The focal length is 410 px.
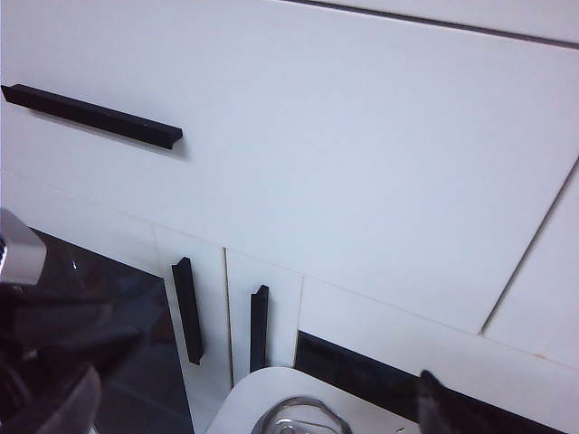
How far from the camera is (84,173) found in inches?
13.51

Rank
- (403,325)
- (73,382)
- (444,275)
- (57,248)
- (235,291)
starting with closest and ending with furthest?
1. (73,382)
2. (444,275)
3. (403,325)
4. (235,291)
5. (57,248)

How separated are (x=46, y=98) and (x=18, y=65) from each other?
3.8 cm

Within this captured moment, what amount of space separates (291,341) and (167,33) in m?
0.26

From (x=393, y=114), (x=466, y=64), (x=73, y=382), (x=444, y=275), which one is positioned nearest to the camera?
(x=73, y=382)

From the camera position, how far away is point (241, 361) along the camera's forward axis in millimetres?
422

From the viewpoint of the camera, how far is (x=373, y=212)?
25.3 cm

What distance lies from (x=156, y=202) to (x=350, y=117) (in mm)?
182

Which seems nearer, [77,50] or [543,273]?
[543,273]

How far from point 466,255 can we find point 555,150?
0.255 ft

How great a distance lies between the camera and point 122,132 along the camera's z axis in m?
0.28

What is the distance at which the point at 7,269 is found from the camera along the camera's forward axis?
203 millimetres

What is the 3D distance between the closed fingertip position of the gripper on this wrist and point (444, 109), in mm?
160

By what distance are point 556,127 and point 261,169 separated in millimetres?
162

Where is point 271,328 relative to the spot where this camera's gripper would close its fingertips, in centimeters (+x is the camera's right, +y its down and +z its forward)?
(-1.2, 6.4, 27.3)

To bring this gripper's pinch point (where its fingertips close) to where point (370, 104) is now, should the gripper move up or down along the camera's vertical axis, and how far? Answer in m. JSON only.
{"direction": "up", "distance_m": 0.095}

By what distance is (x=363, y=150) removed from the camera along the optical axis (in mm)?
231

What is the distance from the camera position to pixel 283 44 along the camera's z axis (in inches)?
8.42

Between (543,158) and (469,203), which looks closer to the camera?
(543,158)

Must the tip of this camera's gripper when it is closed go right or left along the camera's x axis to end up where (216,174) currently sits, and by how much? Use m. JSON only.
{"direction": "left", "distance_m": 0.045}

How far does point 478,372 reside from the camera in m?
0.30

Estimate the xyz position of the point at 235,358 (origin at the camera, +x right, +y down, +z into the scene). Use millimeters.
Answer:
(-61, 147, 425)

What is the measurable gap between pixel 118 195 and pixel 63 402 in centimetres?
28.8

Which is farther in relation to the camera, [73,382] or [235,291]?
[235,291]

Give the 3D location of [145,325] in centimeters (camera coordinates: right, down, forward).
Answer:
(-16.6, 12.3, 45.9)

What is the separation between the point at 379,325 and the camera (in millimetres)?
312

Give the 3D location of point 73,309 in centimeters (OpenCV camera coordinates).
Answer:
(-15.6, 6.6, 29.1)
